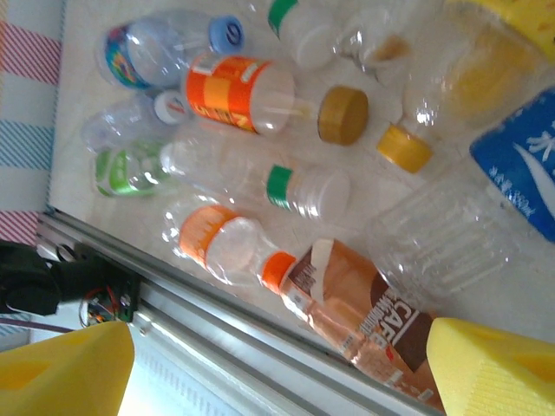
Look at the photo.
### To back off from the brown coffee bottle seen at (364,313), should the gripper head right or left in the camera's view?
left

### If both were the same real size, which would look bigger in the photo: the metal rail seen at (218,339) or the brown coffee bottle seen at (364,313)?
the brown coffee bottle

### Gripper shoves the metal rail seen at (218,339) sideways, camera view: which way does it go, left or right?
left

### Suppose a depth-based mist overlay is applied to the picture. Which of the metal rail seen at (218,339) or the brown coffee bottle seen at (364,313) would be hidden more by the mist?
the metal rail

### Annotating this image, I draw a line starting at the metal rail seen at (218,339) and ending at the gripper. Does it head right or left?
right

